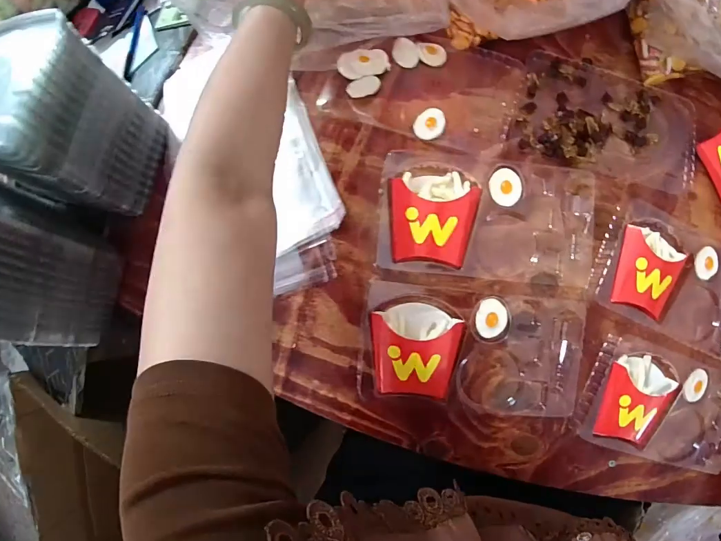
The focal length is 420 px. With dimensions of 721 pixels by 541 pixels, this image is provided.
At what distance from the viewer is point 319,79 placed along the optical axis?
42.3 centimetres

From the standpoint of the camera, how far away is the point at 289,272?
1.363 feet

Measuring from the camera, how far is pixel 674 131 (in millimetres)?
343

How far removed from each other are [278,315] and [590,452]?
33.9 centimetres

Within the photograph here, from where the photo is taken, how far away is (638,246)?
12.64 inches

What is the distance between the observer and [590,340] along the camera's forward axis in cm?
35.6

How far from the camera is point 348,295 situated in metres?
0.403

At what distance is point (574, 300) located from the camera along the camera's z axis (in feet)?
1.171

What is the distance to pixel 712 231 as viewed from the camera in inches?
13.08

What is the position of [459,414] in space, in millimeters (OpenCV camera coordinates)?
(88, 138, 379)

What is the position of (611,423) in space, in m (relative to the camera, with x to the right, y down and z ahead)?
(0.223, 0.152, 0.327)

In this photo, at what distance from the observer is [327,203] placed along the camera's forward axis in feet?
1.338

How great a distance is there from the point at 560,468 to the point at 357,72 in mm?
453

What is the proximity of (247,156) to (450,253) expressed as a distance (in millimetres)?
201

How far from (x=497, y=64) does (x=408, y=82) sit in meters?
0.097

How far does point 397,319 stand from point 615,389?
0.212 m

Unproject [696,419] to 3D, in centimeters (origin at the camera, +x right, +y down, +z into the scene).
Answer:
(32.8, 16.9, 31.3)
